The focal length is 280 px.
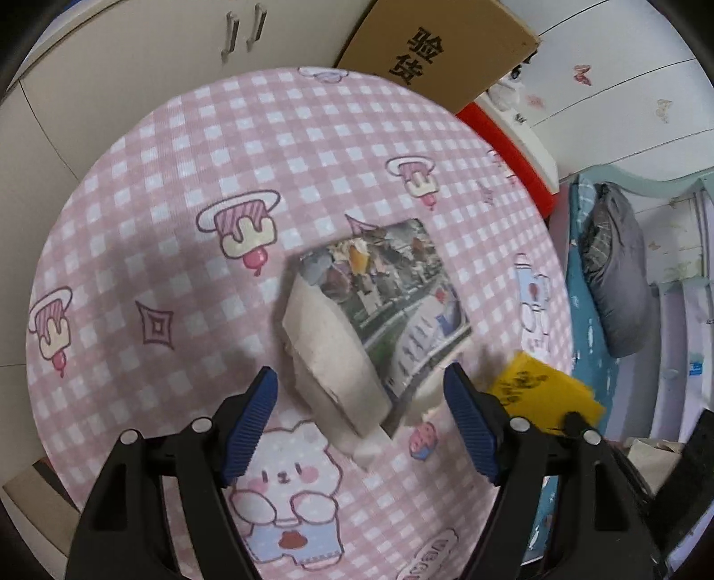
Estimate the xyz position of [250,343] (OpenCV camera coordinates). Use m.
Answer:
(-0.061, 0.026, 0.144)

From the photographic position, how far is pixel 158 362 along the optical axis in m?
0.12

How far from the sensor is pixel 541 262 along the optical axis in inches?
11.08

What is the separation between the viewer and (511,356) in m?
0.23

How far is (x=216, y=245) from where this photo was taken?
0.468 ft

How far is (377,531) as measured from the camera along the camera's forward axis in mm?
157

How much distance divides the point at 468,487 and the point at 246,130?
35.1 cm

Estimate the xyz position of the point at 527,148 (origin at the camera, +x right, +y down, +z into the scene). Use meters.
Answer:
(0.807, -0.718, 0.987)

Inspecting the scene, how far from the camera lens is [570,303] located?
0.87 meters

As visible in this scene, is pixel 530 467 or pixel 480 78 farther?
pixel 480 78

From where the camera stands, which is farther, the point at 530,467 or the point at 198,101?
the point at 198,101

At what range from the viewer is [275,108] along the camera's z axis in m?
0.17

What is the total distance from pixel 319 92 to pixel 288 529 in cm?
33.7

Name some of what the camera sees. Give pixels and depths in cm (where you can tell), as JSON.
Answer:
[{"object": "folded newspaper", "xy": [379, 312]}, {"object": "pink checked cloth", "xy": [178, 222], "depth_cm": 13.3}]

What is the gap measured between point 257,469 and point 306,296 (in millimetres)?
110

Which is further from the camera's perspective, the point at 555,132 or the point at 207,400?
the point at 555,132

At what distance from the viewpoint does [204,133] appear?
0.14 m

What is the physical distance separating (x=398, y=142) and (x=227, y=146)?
141 millimetres
